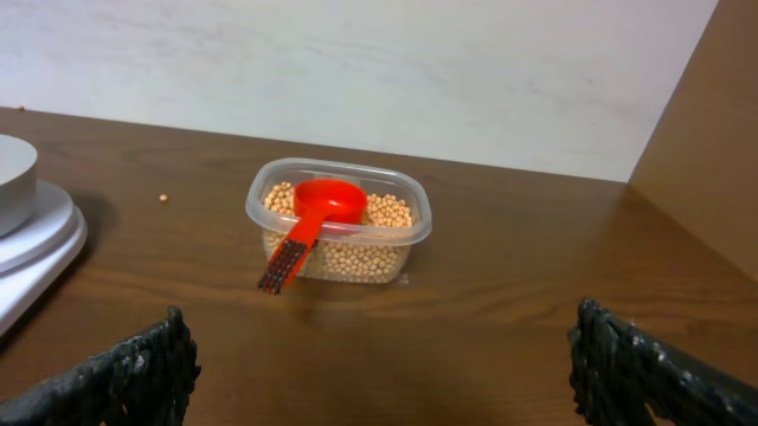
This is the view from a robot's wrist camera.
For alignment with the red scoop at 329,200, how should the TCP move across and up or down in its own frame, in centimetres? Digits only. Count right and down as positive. [-4.3, 6.4]
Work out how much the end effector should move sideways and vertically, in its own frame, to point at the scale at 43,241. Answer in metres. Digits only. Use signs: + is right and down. [-0.247, 0.067]
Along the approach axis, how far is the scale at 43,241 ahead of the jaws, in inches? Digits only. 6.8
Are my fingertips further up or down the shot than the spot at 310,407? up
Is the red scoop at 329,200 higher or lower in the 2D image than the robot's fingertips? higher
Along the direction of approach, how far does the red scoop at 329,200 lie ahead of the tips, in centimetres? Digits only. 24.7
